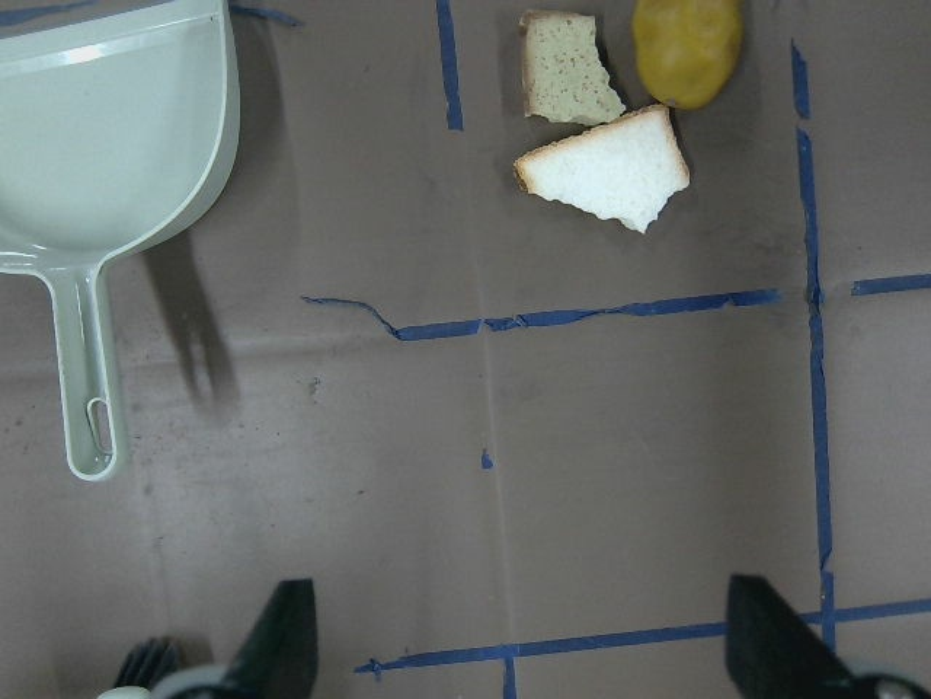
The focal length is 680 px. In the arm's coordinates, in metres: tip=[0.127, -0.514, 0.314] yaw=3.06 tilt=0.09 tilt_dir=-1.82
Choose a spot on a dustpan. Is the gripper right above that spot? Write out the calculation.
Dustpan: pixel (121, 102)
Where the gripper would land: (481, 419)
Error right in the picture ≈ -0.238 m
Error up in the picture ≈ 0.221 m
Picture right, in the arm's axes = (cos(yaw), sin(yaw)) = (cos(3.06), sin(3.06)) = (-0.997, 0.082)
Picture up, in the arm's axes = (-sin(yaw), cos(yaw)) = (-0.082, -0.997)
Move = error right × picture right + error up × picture up = -0.238 × (-0.997, 0.082) + 0.221 × (-0.082, -0.997) = (0.219, -0.240) m
Target = tip + move = (0.127, -0.514) + (0.219, -0.240) = (0.346, -0.754) m
Distance to move = √(0.219² + (-0.240)²) = 0.325 m
Lined up (within 0.02 m)? 0.325 ≥ 0.02, so no
